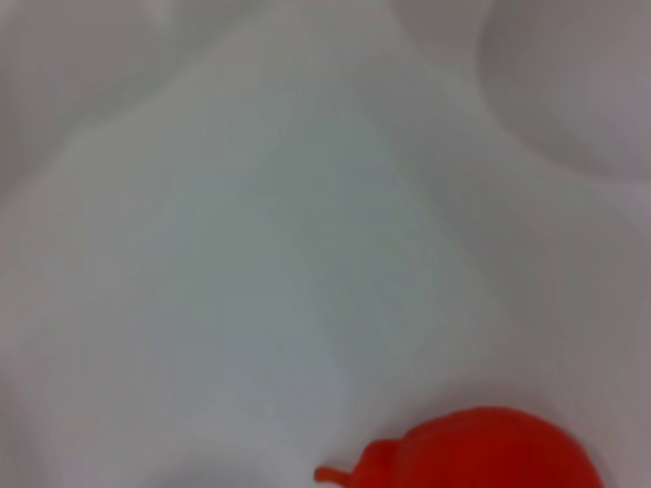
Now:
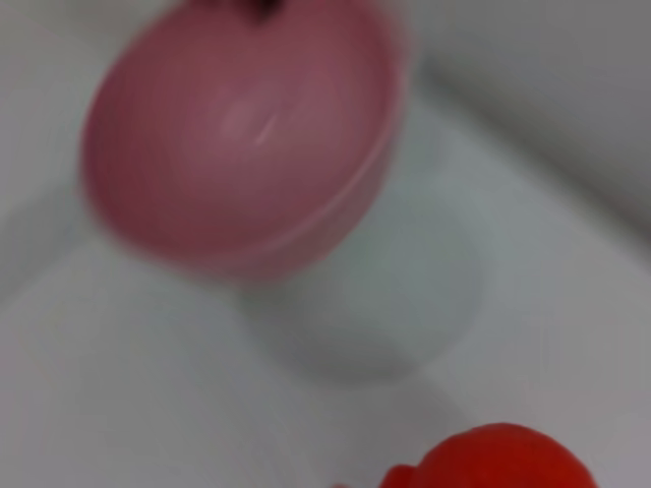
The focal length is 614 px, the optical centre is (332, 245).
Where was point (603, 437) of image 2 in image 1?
out of view
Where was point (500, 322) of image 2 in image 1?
out of view
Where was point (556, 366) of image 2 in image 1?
out of view
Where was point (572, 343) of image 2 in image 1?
out of view
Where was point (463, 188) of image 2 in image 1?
out of view
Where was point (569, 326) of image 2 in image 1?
out of view
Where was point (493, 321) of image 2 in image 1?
out of view
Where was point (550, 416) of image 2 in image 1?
out of view
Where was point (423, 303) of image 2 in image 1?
out of view
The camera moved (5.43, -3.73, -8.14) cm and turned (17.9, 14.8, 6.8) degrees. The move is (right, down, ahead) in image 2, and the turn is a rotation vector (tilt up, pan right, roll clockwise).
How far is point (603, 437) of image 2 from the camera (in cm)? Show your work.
In image 1: out of view, so can't triangulate
Depth by eye ≈ 33.5 cm
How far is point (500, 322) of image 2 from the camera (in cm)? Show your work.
In image 1: out of view, so can't triangulate
Depth by eye ≈ 38.0 cm
